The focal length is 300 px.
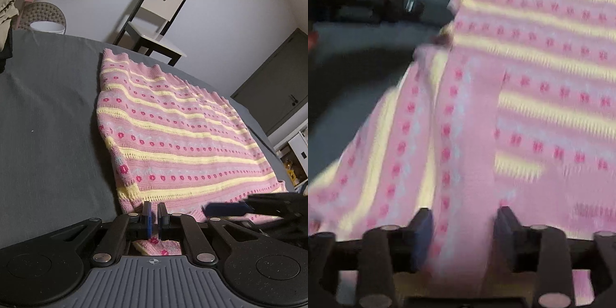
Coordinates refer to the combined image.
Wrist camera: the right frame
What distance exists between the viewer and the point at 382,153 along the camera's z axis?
22.2 centimetres

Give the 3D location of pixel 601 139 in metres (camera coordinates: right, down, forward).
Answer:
(0.092, -0.009, 0.188)

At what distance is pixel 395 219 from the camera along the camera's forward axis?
0.642 feet

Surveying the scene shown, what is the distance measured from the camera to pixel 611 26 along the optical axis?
0.757 feet

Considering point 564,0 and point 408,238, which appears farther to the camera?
point 564,0

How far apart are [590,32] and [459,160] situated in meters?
0.161

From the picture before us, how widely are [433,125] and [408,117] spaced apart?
0.078ft

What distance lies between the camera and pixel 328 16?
0.665ft

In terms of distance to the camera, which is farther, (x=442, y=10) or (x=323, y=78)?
(x=323, y=78)

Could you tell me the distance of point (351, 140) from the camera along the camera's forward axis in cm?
25.9

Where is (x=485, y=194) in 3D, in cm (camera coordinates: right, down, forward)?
(1.5, 2.5, 18.7)

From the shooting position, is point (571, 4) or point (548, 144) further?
point (571, 4)

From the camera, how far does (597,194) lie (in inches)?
6.78

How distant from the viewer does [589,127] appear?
19.4 centimetres

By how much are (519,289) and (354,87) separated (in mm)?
243

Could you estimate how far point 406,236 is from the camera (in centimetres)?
10.4

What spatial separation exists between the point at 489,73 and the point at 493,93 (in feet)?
0.066
